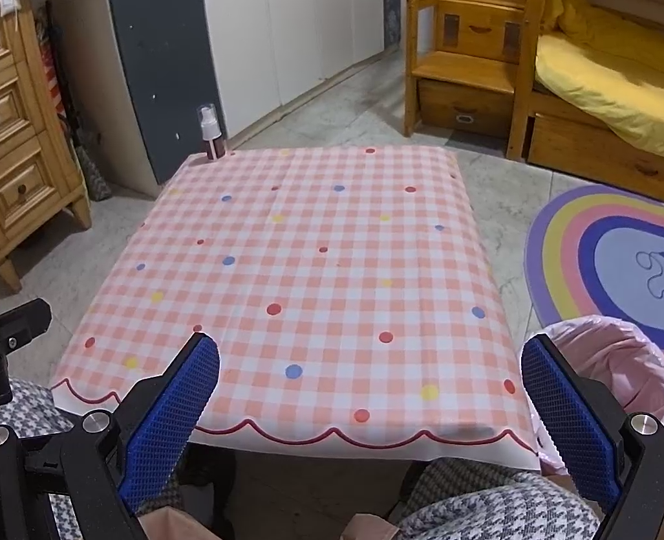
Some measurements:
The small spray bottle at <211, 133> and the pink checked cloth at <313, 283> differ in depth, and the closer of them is the pink checked cloth.
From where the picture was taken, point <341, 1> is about 180.2 cm away.
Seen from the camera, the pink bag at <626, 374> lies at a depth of 48.7 cm.
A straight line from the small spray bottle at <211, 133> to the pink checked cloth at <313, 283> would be 35.8 cm long.
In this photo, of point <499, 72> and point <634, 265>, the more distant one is point <499, 72>.
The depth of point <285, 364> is 35.1 cm.
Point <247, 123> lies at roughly 160.7 cm from the camera.
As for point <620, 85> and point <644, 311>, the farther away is point <620, 85>.
